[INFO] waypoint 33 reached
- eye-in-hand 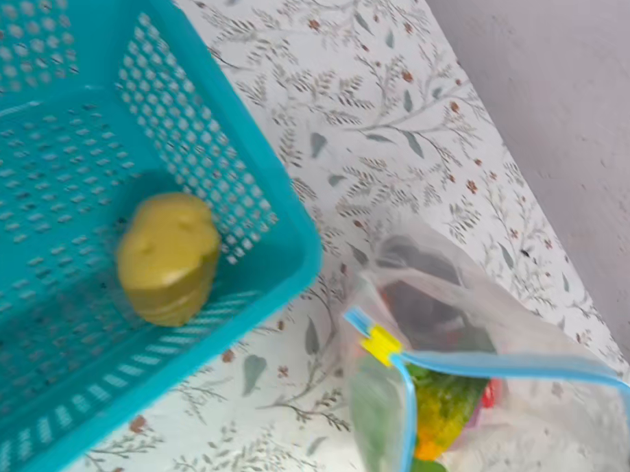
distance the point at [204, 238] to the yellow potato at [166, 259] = 32mm.
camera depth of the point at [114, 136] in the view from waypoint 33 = 401mm.
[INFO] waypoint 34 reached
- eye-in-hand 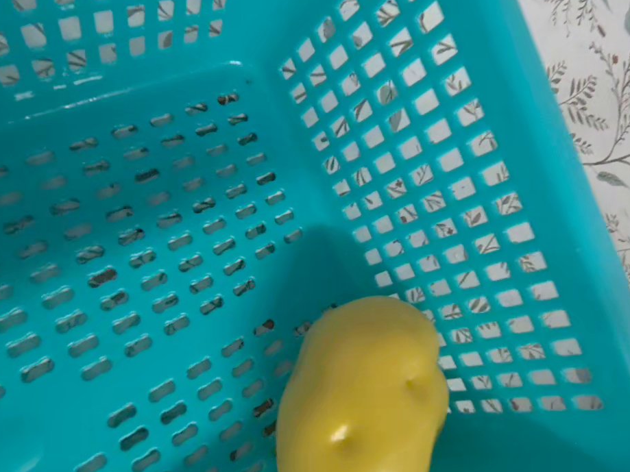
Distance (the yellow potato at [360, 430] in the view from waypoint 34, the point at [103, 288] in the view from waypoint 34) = 105mm.
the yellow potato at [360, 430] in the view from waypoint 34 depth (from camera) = 153mm.
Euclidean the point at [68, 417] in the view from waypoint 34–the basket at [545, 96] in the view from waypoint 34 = 189mm.
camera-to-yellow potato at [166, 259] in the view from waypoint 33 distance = 331mm.
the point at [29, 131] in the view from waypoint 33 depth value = 375mm.
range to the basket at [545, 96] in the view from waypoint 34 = 143mm.
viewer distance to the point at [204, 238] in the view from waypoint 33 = 351mm.
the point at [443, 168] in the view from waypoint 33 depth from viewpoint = 552mm.
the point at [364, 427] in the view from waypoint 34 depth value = 153mm.
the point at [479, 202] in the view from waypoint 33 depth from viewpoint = 559mm.
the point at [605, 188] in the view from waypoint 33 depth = 588mm.
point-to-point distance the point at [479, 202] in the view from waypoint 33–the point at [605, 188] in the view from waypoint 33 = 190mm.
